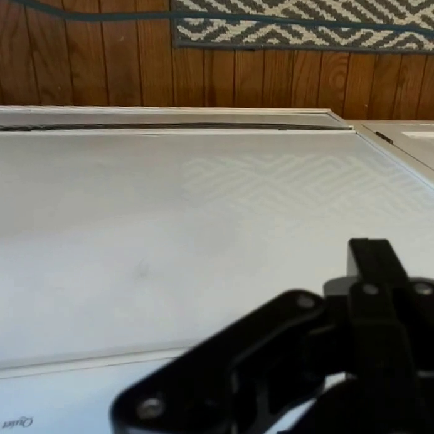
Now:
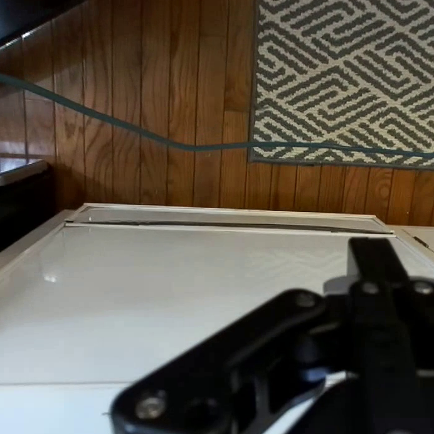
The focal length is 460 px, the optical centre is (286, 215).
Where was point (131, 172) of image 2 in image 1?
[21, 64]
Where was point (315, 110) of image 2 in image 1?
out of view
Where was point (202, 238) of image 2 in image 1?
[115, 143]
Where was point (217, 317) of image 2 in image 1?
[125, 248]
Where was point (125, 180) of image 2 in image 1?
[16, 76]
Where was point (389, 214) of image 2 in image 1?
[345, 107]
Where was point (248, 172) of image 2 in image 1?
[174, 61]
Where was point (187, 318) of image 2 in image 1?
[80, 254]
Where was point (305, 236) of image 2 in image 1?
[247, 136]
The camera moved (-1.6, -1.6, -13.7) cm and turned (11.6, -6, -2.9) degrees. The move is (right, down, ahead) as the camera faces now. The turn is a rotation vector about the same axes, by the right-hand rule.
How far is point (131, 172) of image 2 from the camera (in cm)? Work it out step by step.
In image 1: (21, 64)
Lens distortion: small
Without the rotation = (21, 64) rotated by (-11.6, 6, 2.9) degrees = (97, 156)
Disparity in x = 97 − 131 = -34 px
Pixels from centre = 97 − 286 = -189 px
Depth = (focal length × move right − pixels from centre × move ahead) / disparity = (460 × (-1.6) − (-189) × (-13.7)) / (-34) = (-736 − 2589.3) / (-34) = -3325.3 / (-34) = 97.8 cm
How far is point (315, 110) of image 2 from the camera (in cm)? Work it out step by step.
In image 1: out of view, so can't triangulate
Depth by eye ≈ 97.5 cm
